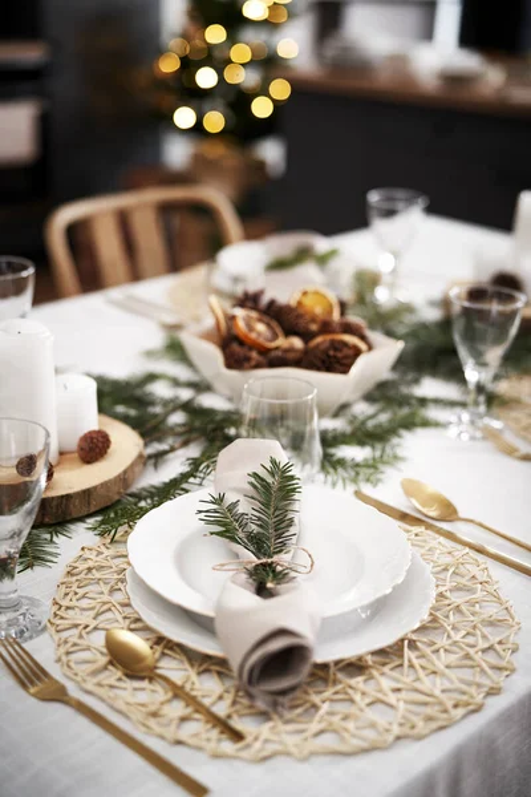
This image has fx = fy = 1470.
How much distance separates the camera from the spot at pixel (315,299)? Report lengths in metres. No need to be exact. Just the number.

1.9

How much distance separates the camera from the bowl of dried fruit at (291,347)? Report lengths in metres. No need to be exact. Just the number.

1.8

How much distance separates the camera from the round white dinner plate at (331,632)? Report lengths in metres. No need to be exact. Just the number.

1.3

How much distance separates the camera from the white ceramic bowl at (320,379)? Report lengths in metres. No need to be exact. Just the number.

1.7

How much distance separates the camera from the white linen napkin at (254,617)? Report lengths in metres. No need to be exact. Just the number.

1.2

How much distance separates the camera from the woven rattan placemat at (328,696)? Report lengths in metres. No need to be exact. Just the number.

1.2

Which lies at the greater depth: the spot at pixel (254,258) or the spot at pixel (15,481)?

spot at pixel (254,258)

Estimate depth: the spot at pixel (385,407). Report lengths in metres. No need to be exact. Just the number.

1.8

